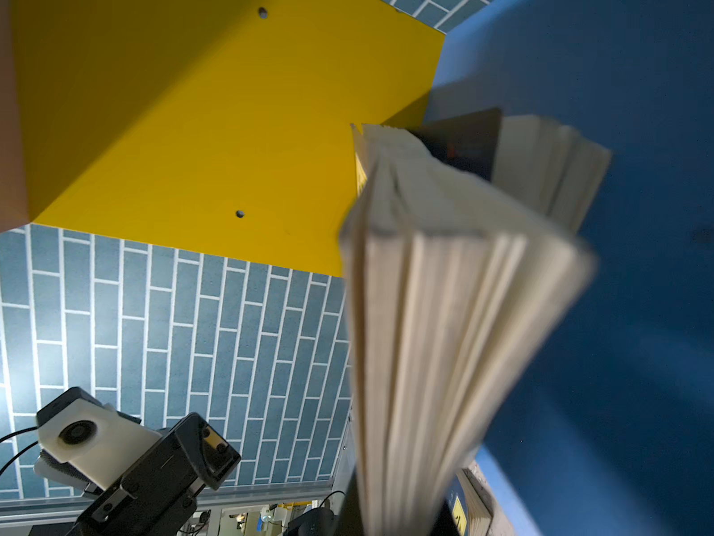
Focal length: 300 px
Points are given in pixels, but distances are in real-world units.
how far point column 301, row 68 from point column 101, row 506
They're about 36.0 centimeters apart.
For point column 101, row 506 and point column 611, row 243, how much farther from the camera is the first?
Roughly 17.7 centimeters farther from the camera.
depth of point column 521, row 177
It's roughly 8.7 centimeters from the lens.
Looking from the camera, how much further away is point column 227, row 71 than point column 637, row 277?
Roughly 14.5 centimeters.
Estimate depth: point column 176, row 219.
Approximately 24.9 centimeters.
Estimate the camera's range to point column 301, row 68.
About 22.8 centimeters.
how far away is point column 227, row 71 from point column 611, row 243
roughly 24.5 centimeters
